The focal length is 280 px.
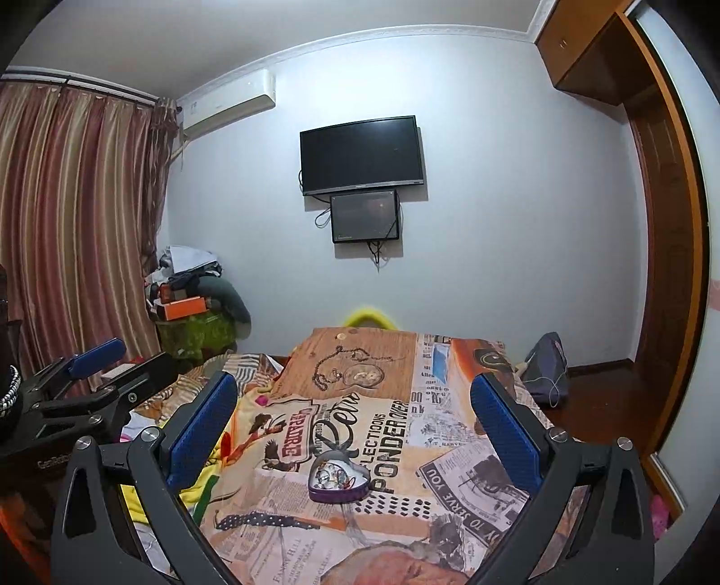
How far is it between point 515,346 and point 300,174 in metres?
1.80

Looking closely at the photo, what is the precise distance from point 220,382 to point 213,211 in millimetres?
2169

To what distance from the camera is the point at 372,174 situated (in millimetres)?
1508

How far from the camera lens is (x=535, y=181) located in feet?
4.36

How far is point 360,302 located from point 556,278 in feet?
4.29

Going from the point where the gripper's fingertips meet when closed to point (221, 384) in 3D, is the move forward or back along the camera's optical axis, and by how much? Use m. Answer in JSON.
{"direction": "back", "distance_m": 0.025}

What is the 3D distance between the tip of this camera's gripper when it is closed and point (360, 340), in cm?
90.4

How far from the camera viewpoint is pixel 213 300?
1716 millimetres

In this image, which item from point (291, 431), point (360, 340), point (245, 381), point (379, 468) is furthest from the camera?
point (245, 381)

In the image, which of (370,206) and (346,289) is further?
(346,289)

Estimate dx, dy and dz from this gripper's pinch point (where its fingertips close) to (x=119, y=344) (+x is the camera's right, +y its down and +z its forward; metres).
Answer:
(-0.199, 0.004, 0.045)

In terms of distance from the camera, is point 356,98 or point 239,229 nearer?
point 356,98

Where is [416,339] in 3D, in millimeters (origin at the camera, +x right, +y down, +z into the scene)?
(244, 155, 1020)

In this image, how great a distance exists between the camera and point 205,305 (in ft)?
5.36

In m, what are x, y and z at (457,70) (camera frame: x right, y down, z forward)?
(0.708, -1.505, 1.278)

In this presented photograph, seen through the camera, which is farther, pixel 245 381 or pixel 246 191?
pixel 246 191

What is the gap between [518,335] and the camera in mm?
1546

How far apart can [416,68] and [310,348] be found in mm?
1836

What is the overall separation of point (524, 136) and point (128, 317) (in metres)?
2.92

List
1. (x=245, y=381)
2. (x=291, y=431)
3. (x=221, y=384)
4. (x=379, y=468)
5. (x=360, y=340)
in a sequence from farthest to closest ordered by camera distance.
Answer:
(x=245, y=381), (x=360, y=340), (x=291, y=431), (x=379, y=468), (x=221, y=384)

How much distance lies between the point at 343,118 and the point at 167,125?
161.8cm

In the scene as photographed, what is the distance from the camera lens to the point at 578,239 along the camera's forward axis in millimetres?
1317

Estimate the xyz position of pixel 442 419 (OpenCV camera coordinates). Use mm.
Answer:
(214, 286, 586)

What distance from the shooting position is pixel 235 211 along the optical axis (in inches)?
72.69

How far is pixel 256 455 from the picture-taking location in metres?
0.48

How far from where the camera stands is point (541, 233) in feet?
4.55

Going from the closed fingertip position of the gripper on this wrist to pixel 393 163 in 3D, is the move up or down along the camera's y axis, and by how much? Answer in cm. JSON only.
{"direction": "up", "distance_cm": 81.7}
